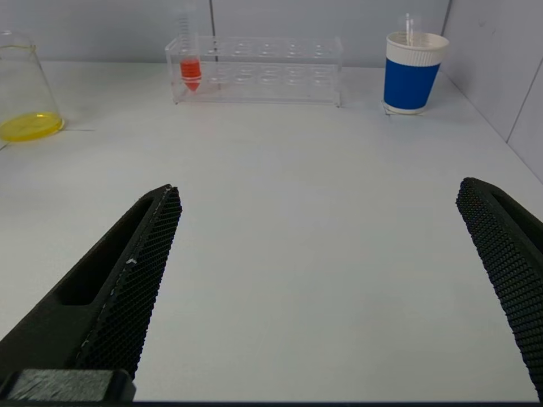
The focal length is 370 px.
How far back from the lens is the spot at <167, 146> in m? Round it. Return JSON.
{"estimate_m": 0.43}
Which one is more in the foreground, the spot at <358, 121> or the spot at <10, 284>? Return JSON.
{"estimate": "spot at <10, 284>"}
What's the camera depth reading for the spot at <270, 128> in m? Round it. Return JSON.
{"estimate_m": 0.46}
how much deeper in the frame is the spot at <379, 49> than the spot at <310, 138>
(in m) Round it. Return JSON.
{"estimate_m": 0.21}
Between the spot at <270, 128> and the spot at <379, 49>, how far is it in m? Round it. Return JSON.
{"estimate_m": 0.32}
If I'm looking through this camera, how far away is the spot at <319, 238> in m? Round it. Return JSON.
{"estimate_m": 0.31}
